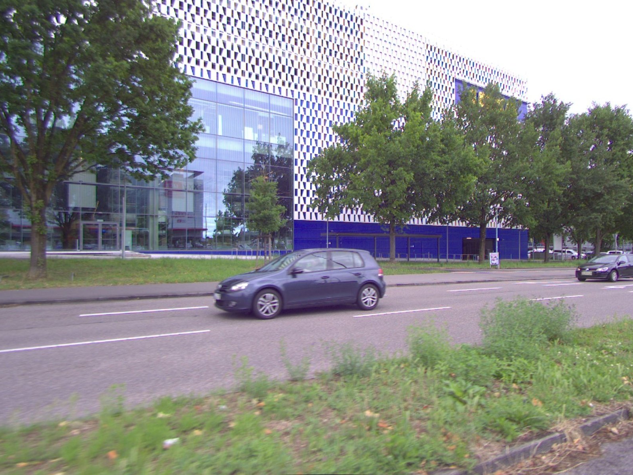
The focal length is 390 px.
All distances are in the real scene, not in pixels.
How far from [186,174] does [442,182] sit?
22097 millimetres

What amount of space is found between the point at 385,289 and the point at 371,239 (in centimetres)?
3650

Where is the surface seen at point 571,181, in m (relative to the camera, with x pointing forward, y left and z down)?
(44.88, -30.02, -6.36)

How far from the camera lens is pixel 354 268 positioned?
935 cm

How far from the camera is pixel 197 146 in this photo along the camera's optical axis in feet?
56.4

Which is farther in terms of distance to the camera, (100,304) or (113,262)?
(113,262)

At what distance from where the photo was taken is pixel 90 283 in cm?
1500

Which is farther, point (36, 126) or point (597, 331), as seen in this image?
point (36, 126)

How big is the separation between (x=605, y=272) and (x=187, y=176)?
31.6 meters

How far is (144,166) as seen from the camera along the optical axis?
21.7 metres

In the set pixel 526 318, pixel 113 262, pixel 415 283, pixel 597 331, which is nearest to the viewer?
pixel 526 318

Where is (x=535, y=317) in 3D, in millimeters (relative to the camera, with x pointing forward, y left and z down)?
(4610, -2652, 931)

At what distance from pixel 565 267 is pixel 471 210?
829 cm

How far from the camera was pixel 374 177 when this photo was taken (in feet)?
88.7

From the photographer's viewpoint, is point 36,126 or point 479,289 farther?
point 36,126

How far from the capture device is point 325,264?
10.5 meters

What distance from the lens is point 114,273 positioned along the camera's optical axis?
1777cm

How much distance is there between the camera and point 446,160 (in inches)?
1177

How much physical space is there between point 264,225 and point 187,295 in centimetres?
880

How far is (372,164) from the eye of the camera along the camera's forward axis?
87.3 feet

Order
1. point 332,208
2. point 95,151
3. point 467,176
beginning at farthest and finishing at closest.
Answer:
point 332,208 > point 467,176 > point 95,151

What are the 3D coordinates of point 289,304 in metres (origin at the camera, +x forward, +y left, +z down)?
(8.47, 0.57, 1.40)

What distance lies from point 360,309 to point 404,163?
22.2 meters
